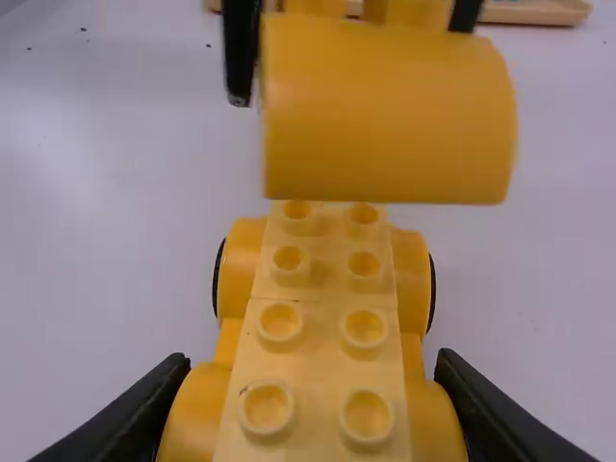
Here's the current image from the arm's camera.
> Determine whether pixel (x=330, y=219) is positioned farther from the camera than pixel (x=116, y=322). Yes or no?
No
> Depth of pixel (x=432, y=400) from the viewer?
0.070m
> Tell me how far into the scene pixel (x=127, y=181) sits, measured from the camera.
0.171m
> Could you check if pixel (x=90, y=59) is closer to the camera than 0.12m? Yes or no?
No
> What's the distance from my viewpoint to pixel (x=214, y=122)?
0.210m
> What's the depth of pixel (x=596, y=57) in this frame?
0.305m
